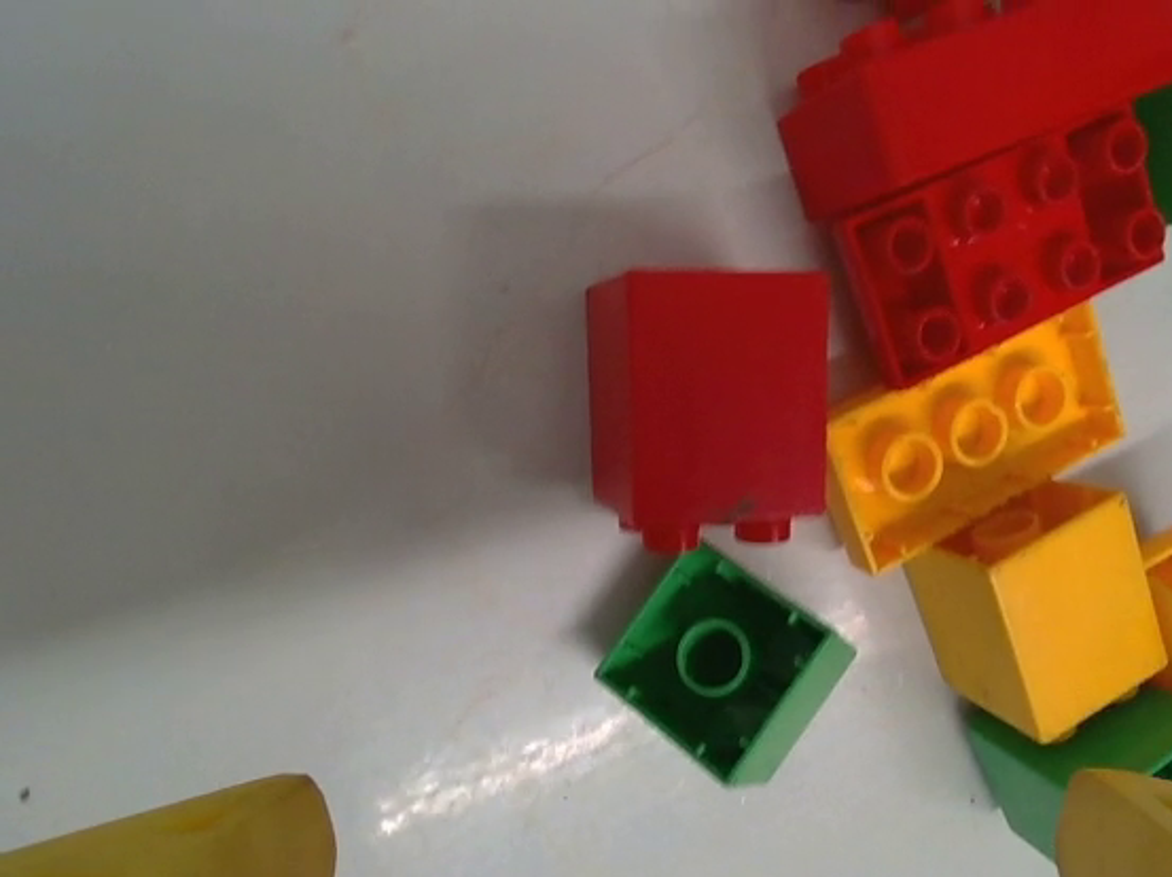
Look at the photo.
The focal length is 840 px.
Where in the image can you see the upturned green brick? Answer: x=725, y=666
Looking at the picture, what's the actual width of the red brick at x=706, y=399? Answer: 39 millimetres.
